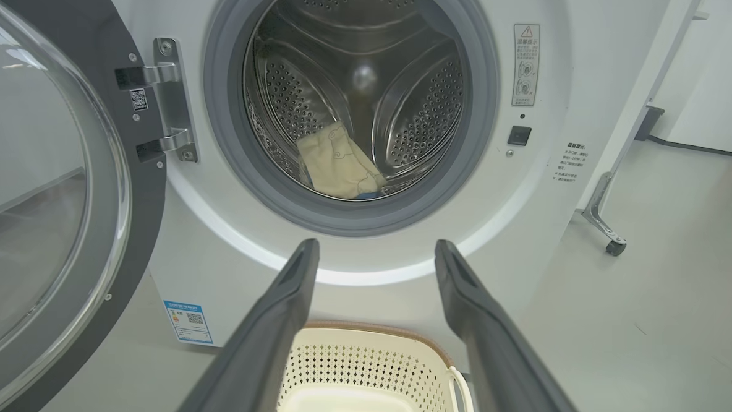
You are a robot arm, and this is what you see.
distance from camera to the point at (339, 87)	59.9 cm
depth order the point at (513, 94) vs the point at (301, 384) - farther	The point at (301, 384)
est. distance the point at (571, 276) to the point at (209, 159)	97.7 cm
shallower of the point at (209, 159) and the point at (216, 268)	The point at (209, 159)
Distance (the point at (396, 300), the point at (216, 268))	27.2 cm
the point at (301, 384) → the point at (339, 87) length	55.1 cm
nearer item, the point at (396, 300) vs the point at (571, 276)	The point at (396, 300)
